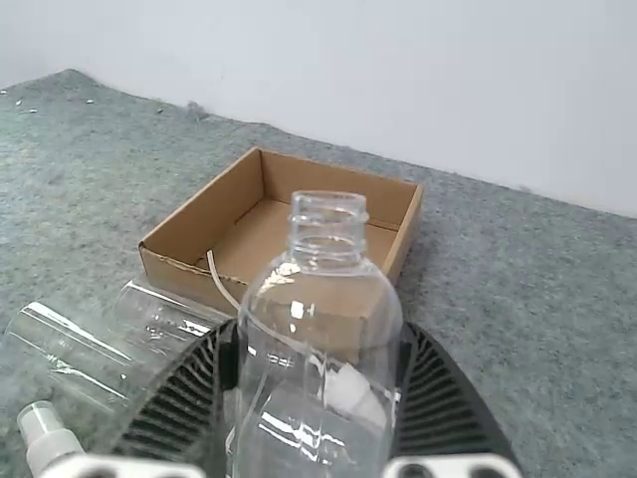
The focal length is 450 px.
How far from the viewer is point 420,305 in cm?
32.3

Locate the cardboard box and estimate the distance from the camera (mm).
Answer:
(211,211), 353 mm

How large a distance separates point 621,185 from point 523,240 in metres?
0.115

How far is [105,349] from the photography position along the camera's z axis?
28.3 cm

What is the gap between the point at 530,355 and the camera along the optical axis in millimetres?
292

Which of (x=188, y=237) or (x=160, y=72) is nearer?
(x=188, y=237)

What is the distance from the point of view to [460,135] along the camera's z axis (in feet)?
1.488

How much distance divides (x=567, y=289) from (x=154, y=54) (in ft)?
1.745

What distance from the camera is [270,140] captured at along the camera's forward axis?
52.0 centimetres

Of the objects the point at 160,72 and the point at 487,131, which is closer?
the point at 487,131

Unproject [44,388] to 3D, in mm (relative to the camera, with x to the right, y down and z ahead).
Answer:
(-164, 86, 258)

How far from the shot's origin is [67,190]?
1.393 feet

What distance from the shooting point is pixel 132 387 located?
26.1 centimetres

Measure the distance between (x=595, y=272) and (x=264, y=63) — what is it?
1.283 ft

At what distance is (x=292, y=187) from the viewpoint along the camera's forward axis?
411 mm

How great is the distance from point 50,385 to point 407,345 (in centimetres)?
23.9

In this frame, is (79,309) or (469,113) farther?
(469,113)

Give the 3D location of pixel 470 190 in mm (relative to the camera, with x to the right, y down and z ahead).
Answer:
(141, -49, 450)
